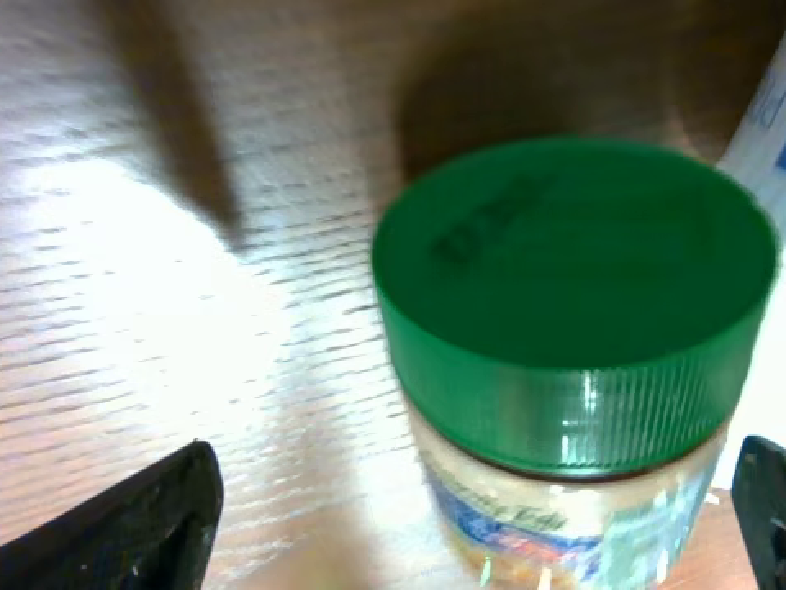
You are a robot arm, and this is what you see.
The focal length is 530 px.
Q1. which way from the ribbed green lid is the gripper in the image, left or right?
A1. left

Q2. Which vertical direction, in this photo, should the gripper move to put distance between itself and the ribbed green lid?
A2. down

